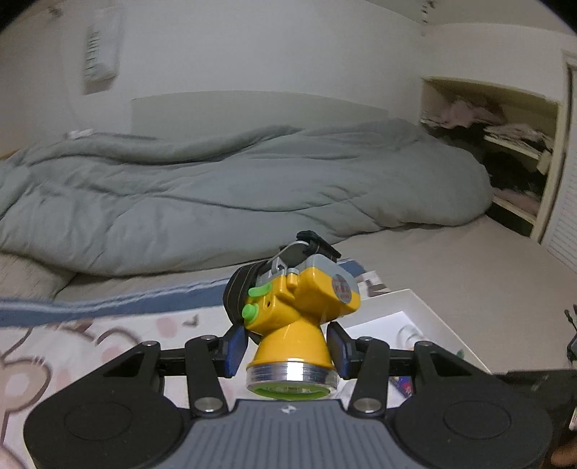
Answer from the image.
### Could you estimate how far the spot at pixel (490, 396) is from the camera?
Maybe 0.05 metres.

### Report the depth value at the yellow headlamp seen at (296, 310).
The yellow headlamp seen at (296, 310) sits about 0.13 metres away.

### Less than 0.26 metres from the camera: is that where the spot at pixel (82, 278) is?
No.

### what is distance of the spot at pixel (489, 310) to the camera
I'd say 0.48 metres.

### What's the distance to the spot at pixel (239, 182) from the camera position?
0.63 metres, roughly.

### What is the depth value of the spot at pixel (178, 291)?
0.48 metres or so.

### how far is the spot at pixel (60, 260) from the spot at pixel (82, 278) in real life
I'd say 0.10 metres.

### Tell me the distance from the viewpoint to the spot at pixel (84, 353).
Its depth is about 0.32 metres.

